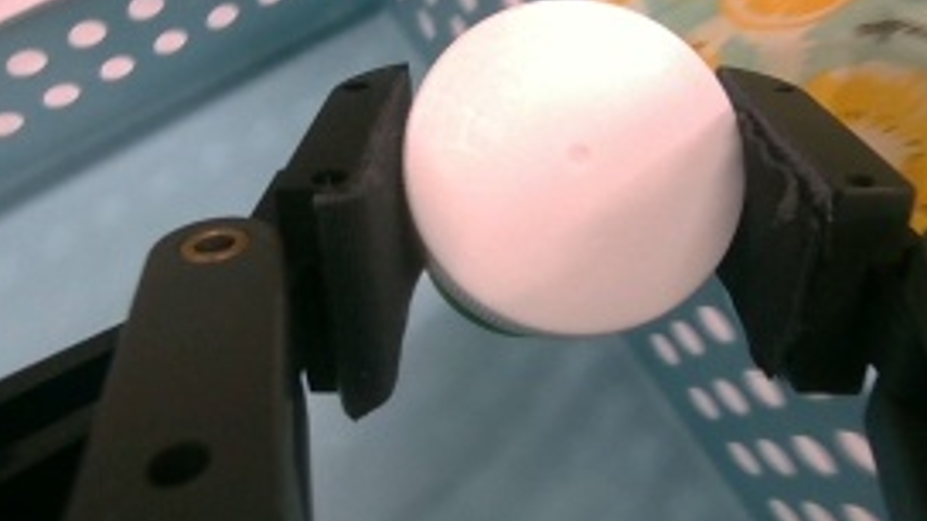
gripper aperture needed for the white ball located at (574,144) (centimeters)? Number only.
3.9
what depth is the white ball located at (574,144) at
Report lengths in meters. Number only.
0.079
